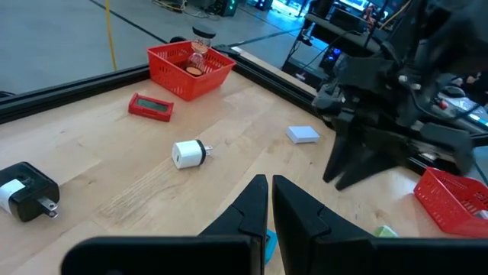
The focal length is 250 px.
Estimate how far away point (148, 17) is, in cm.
327.5
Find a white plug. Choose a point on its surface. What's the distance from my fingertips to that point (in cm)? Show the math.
Where the fingertips would meet: pixel (268, 183), depth ~ 11.0 cm
White plug: pixel (191, 152), depth ~ 30.9 cm
Forward = object depth - fingertip depth = 30.9 - 11.0 = 19.9 cm
Right of the fingertips ~ -7.9 cm
Down from the fingertips ~ -0.4 cm
Distance = sqrt(forward**2 + right**2 + down**2) = sqrt(19.9**2 + (-7.9)**2 + (-0.4)**2) = 21.4 cm
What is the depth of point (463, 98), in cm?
100.6
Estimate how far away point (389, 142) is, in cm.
24.4
